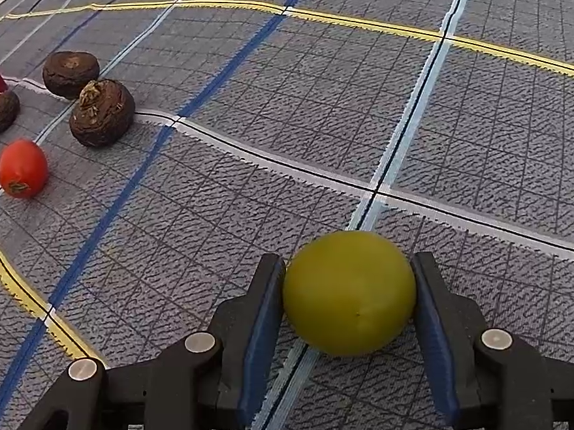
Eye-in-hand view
The yellow-green round fruit at (x=349, y=289) is fixed in place; which horizontal direction should the red fruit at (x=23, y=162) be shifted to reach it?
right
Fingers open to 0.014 m. Is the yellow-green round fruit at (x=349, y=289) too wide for them? Write 1 for yes and 0 for no.
1
relative to the red fruit at (x=23, y=162), is the yellow-green round fruit at (x=349, y=289) down or up in the photo
down
To reach where the red fruit at (x=23, y=162) sits, must the yellow-green round fruit at (x=349, y=289) move closer to the camera or farther from the camera?
farther
